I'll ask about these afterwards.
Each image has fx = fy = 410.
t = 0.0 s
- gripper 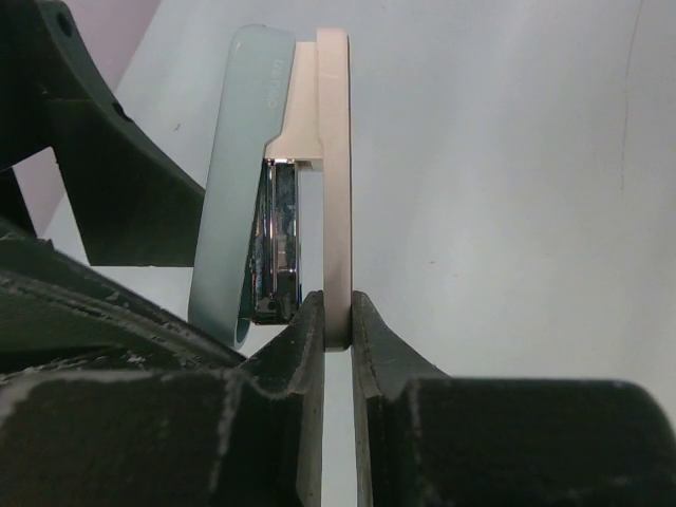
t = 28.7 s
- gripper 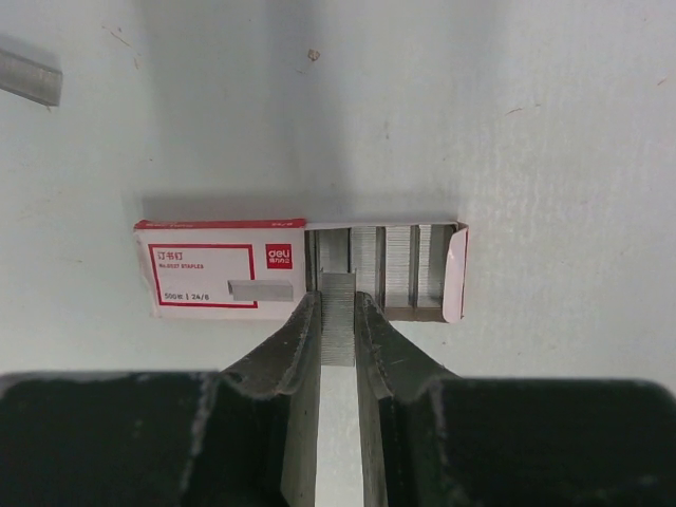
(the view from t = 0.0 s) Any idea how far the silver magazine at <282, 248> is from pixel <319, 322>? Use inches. Best guess: 1.2 inches.
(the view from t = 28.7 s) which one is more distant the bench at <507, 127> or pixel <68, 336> It's pixel <68, 336>.
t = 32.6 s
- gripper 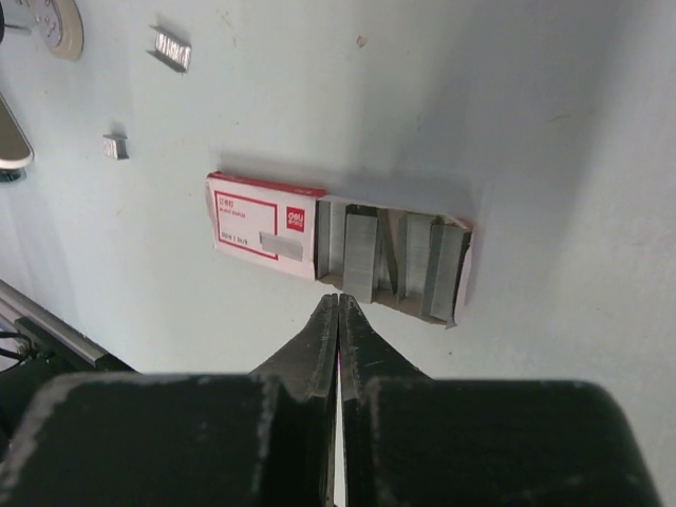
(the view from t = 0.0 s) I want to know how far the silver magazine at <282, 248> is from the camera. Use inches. 5.2 inches from the camera.
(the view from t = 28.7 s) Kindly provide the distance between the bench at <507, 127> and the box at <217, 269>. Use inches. I'd say 4.7 inches.
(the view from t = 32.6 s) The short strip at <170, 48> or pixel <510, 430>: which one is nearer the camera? Pixel <510, 430> is closest.
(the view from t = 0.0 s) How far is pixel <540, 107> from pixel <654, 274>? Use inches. Just about 4.7 inches.
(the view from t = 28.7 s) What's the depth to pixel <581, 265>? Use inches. About 6.3 inches.
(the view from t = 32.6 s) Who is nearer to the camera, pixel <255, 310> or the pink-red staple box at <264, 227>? Looks like the pink-red staple box at <264, 227>.
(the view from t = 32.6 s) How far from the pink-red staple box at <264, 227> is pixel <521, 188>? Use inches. My estimate is 4.3 inches.
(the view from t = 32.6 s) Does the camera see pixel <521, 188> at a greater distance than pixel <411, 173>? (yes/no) no
